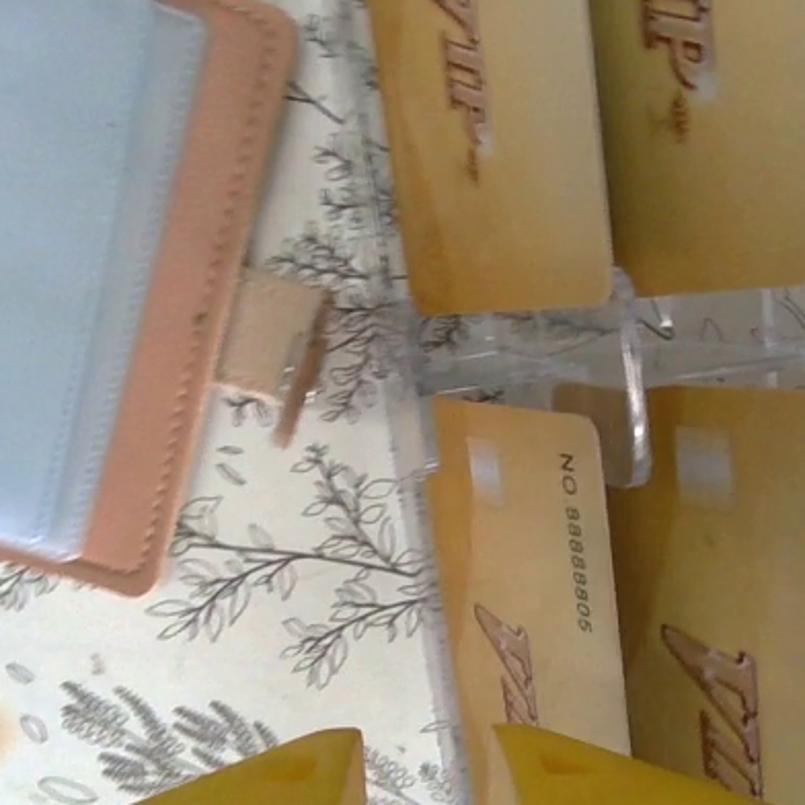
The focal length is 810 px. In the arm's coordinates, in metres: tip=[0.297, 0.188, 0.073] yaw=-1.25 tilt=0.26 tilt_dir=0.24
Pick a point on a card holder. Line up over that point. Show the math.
Card holder: at (13, 183)
Where the gripper would land: (416, 588)
Error right in the image ≈ -0.065 m
Error up in the image ≈ 0.074 m
Image right, in the arm's axes = (cos(yaw), sin(yaw)) = (cos(-1.25), sin(-1.25)) = (0.315, -0.949)
Image up, in the arm's axes = (-sin(yaw), cos(yaw)) = (0.949, 0.315)
Move = error right × image right + error up × image up = -0.065 × (0.315, -0.949) + 0.074 × (0.949, 0.315) = (0.050, 0.085) m
Goal = tip + move = (0.297, 0.188) + (0.050, 0.085) = (0.347, 0.273) m
Distance to move = √(0.050² + 0.085²) = 0.099 m
Lined up before the move (within 0.02 m)? 0.099 ≥ 0.02, so no
